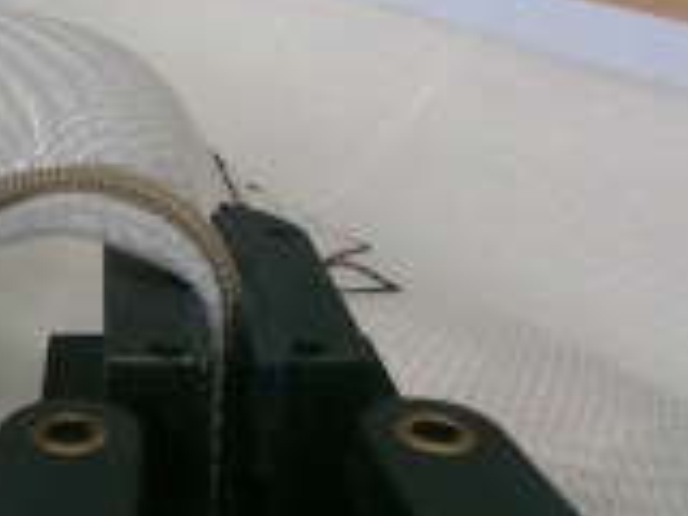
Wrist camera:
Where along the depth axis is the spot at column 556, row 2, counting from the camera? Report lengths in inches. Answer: 14.9
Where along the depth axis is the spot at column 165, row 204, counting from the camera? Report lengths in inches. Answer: 4.0
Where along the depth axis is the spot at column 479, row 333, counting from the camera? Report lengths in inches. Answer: 9.4
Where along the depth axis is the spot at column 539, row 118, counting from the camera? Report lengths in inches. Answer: 12.3
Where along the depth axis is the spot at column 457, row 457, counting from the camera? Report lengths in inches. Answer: 2.8
